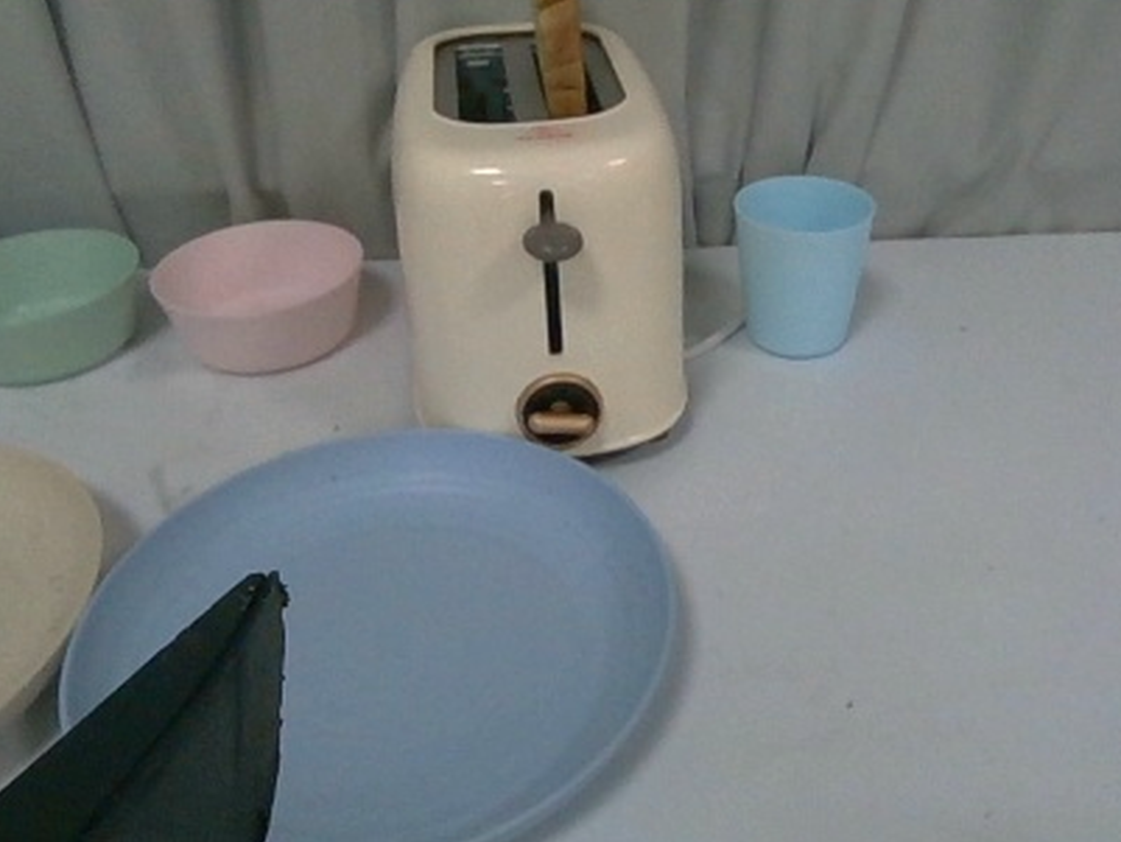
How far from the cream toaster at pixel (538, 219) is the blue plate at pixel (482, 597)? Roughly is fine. 16 centimeters.
